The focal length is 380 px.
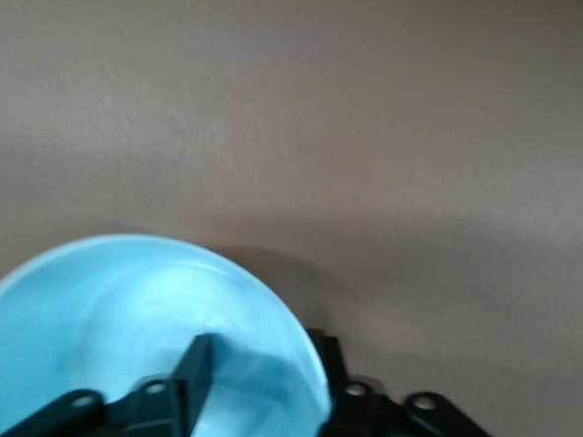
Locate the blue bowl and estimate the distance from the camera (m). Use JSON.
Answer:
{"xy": [125, 317], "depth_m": 0.146}

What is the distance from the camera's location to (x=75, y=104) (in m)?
0.153

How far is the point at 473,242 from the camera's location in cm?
15.6

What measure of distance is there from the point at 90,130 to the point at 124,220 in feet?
0.128

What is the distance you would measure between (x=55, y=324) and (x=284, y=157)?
0.104 meters

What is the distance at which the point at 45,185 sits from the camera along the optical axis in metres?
0.155

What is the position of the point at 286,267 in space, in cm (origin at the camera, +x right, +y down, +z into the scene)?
(-0.2, 2.0, 15.6)

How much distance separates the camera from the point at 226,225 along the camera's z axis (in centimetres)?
15.5

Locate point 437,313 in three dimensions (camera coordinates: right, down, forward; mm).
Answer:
(61, 40, 157)

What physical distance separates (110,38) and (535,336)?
0.699 ft

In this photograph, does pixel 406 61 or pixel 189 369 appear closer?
pixel 189 369

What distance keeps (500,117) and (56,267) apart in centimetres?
17.7

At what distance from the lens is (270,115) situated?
153mm

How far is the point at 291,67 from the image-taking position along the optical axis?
0.152m

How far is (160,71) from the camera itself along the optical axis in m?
0.152

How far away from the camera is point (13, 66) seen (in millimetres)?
152
